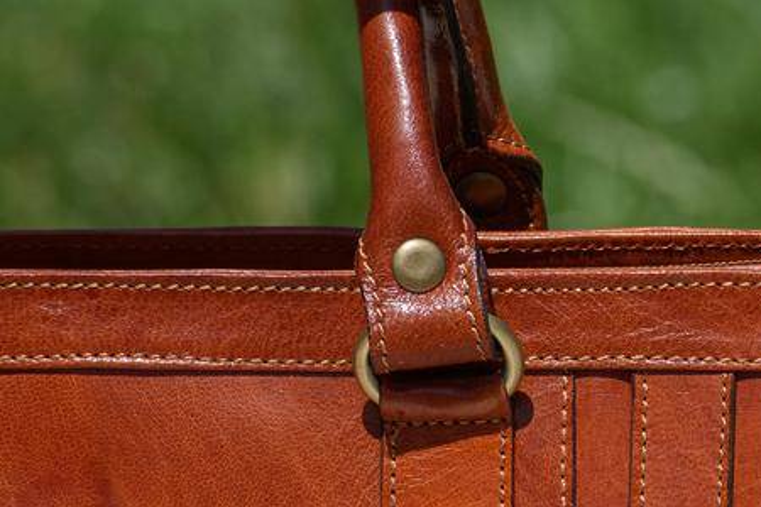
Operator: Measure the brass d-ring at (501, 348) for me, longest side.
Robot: 4.0cm
